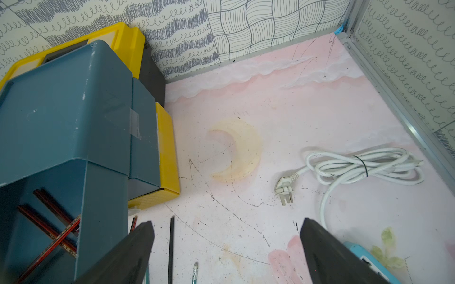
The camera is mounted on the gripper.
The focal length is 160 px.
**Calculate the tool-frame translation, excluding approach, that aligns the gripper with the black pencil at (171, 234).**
left: 11.1 centimetres and down: 21.6 centimetres

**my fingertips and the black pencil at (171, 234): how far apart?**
28.2 centimetres

